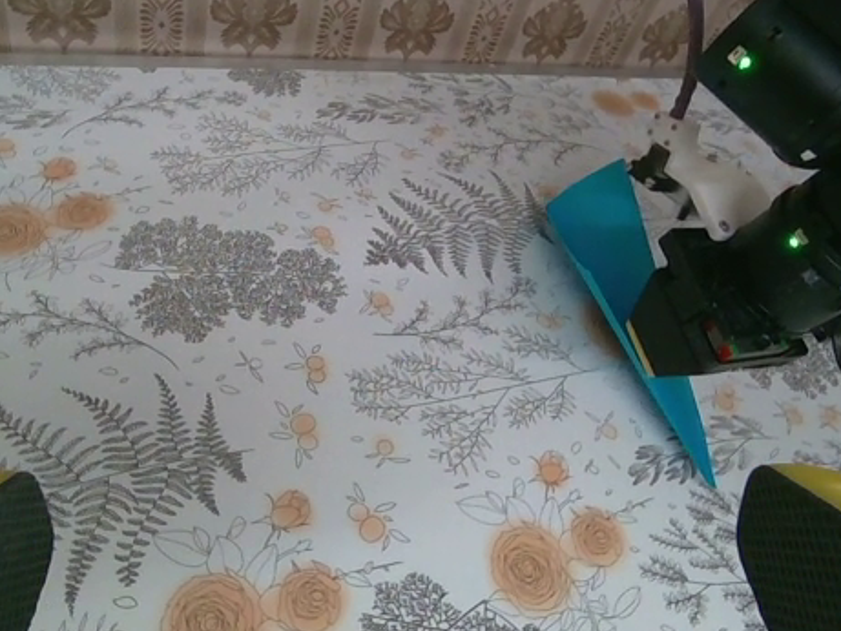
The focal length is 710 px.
- Looking at the gripper, is the paper at pixel (597, 223) off to its left or its right?
- Relative to the end effector, the paper at pixel (597, 223) falls on the right.
- Project the fingertip-to-paper at pixel (597, 223) vector onto the approach axis: how long is it? Roughly is fine.
- The approach depth from the fingertips to the paper at pixel (597, 223) is about 36 cm.
